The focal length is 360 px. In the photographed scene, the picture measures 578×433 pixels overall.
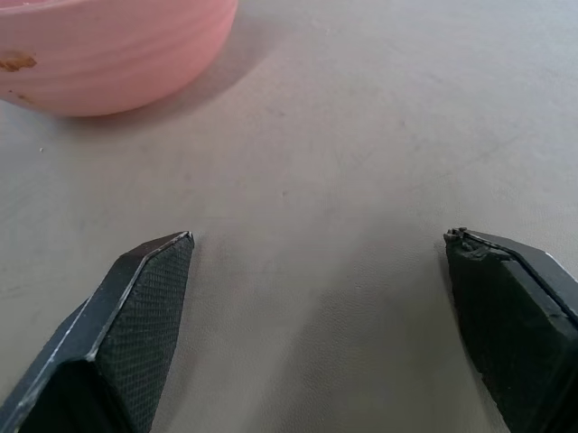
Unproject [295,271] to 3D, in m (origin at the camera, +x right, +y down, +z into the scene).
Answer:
(0.003, 0.016, 0.100)

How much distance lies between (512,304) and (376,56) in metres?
0.11

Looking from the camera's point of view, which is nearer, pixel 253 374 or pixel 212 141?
pixel 253 374

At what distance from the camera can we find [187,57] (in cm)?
12.8

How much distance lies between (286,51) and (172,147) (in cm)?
6.5

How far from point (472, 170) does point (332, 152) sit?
46 mm

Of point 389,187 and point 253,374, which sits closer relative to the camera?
point 253,374

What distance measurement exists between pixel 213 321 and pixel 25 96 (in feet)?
0.31

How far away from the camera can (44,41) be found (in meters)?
0.10

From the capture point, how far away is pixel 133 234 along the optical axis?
111 millimetres

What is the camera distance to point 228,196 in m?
0.12

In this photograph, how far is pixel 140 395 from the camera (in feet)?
0.21

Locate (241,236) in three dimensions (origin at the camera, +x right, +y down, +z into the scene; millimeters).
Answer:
(-13, 6, 108)

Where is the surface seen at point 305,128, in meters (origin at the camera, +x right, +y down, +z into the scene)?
(0.008, -0.032, 0.129)

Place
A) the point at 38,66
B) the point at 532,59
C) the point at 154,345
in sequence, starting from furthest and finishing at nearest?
the point at 532,59, the point at 38,66, the point at 154,345

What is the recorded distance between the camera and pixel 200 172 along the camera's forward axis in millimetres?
122

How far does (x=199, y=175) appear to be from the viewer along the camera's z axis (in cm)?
12.1

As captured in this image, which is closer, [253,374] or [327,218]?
[253,374]

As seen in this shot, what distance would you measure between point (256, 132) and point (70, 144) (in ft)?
0.23

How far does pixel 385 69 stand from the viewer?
142 mm

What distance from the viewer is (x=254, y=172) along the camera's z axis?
0.12 m

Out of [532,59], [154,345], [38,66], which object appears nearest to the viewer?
[154,345]

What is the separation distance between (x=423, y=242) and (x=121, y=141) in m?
0.11
